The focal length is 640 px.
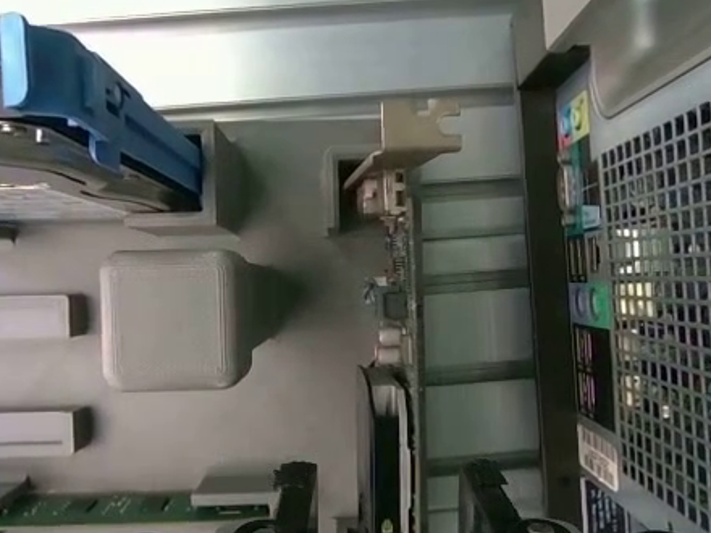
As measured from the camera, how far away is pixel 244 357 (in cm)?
13.5

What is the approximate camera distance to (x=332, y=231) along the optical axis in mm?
238

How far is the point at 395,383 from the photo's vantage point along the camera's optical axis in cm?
19.8

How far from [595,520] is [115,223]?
23.2 cm

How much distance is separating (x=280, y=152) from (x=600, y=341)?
0.488 feet

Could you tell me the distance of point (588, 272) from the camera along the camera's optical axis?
233 mm

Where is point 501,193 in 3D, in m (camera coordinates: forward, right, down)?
(0.276, 0.063, -0.032)

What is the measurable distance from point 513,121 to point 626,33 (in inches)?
2.93

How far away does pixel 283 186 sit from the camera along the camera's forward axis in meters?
0.271

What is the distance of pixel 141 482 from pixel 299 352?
8.7 centimetres

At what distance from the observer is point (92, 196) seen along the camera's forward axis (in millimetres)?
186

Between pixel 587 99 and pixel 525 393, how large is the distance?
0.124 meters

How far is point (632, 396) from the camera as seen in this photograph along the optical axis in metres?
0.204

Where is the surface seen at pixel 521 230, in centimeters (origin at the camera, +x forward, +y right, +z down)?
(27.5, 7.2, -1.6)

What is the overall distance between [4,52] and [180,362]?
64 mm

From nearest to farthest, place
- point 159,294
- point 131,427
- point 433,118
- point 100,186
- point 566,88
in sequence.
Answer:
point 159,294, point 433,118, point 100,186, point 566,88, point 131,427

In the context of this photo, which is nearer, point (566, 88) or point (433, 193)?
point (566, 88)

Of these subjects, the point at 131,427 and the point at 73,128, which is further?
the point at 131,427

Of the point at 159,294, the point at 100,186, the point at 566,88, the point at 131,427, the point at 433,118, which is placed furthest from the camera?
the point at 131,427

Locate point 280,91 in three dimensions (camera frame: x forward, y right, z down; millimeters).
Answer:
(278, -32, -76)

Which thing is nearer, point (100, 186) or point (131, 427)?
point (100, 186)

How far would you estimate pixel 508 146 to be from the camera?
27.6 centimetres

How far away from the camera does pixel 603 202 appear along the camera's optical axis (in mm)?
217
